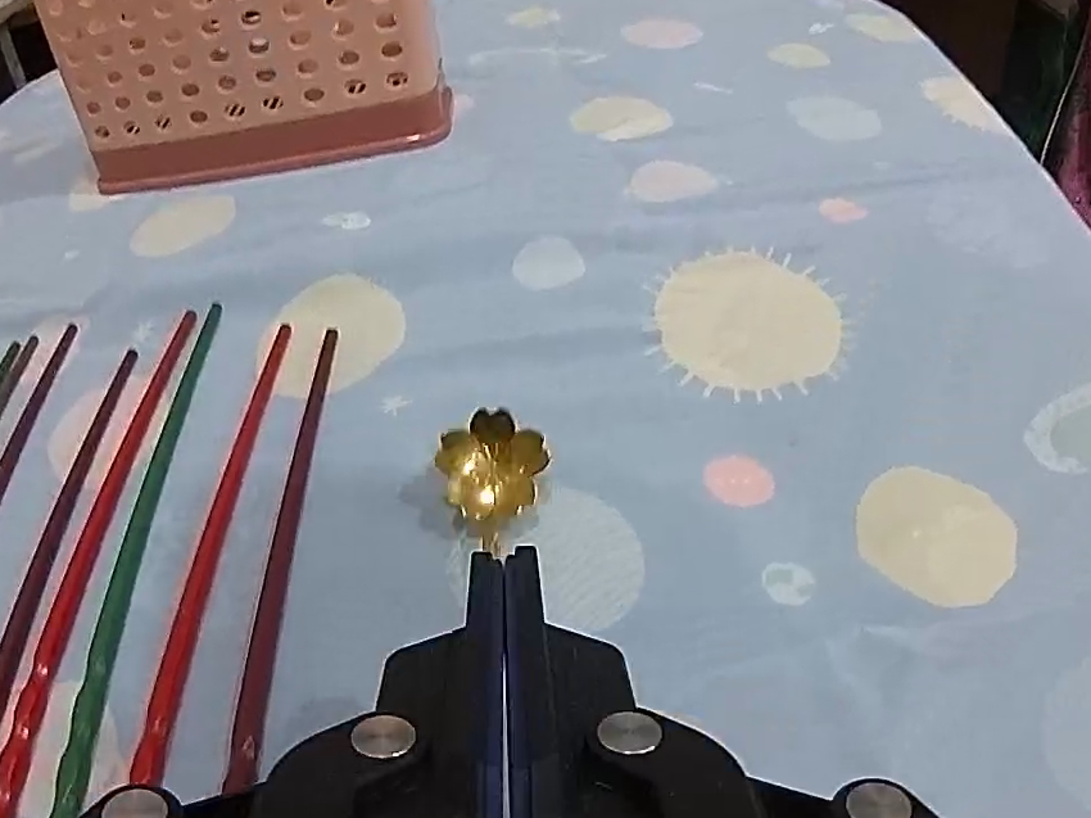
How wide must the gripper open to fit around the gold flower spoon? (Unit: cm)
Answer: Roughly 3.1 cm.
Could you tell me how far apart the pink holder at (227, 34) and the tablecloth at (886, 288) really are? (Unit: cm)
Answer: Roughly 28.6 cm.
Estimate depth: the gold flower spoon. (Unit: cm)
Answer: Roughly 20.2 cm.
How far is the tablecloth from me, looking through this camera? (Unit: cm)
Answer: Roughly 25.6 cm.
